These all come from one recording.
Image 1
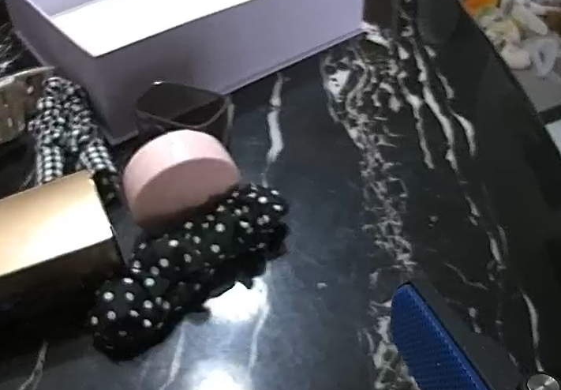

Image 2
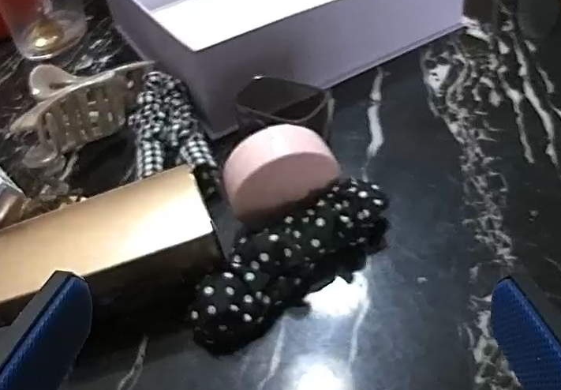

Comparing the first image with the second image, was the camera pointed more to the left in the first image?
no

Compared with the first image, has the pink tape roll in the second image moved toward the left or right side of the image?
right

